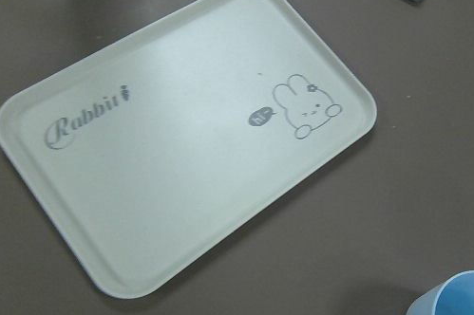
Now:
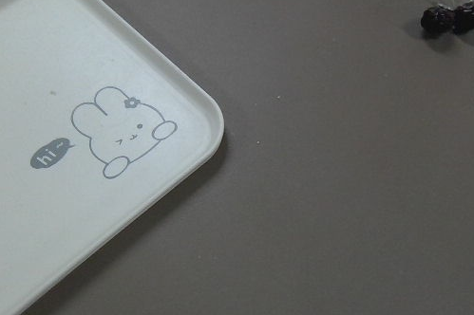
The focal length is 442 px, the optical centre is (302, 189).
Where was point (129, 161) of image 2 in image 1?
[311, 129]
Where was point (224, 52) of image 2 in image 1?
[372, 59]
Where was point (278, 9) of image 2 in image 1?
[410, 30]
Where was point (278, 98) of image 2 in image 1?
[408, 97]
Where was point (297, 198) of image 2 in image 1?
[419, 169]
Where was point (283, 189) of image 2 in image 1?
[410, 161]
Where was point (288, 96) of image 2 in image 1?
[415, 97]
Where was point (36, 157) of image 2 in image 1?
[251, 118]
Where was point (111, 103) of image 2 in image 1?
[299, 87]
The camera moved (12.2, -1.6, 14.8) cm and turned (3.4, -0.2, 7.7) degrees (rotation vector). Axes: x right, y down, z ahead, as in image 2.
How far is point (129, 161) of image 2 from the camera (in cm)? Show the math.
In image 1: (311, 129)
Lens distortion: small
Corrected for the turn = (311, 129) rotated by (-3.4, 0.2, -7.7) degrees = (306, 155)
Disparity in x = 306 − 129 = 177 px
Pixels from centre = 306 − 302 = 4 px
Depth = (focal length × move right − pixels from centre × move ahead) / disparity = (442 × 12.2 − 4 × 14.8) / 177 = (5392.4 − 59.2) / 177 = 5333.2 / 177 = 30.1 cm
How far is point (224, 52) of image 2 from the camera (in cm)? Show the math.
In image 1: (372, 59)
Lens distortion: small
Corrected for the turn = (372, 59) rotated by (-3.4, 0.2, -7.7) degrees = (356, 79)
Disparity in x = 356 − 224 = 132 px
Pixels from centre = 356 − 302 = 54 px
Depth = (focal length × move right − pixels from centre × move ahead) / disparity = (442 × 12.2 − 54 × 14.8) / 132 = (5392.4 − 799.2) / 132 = 4593.2 / 132 = 34.8 cm
